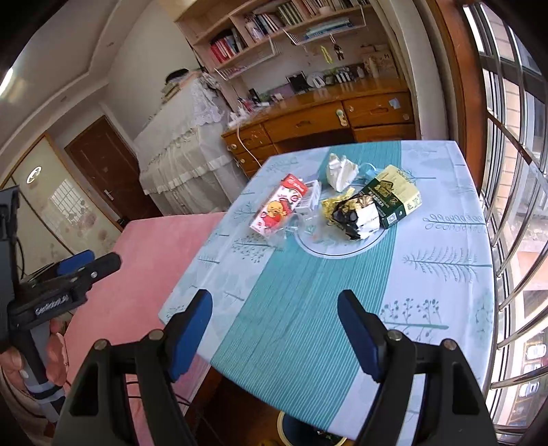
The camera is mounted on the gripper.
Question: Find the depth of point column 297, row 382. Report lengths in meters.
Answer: 0.211 m.

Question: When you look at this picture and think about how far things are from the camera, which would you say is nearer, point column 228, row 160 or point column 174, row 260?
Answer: Point column 174, row 260.

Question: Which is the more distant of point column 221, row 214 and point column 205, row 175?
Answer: Point column 205, row 175.

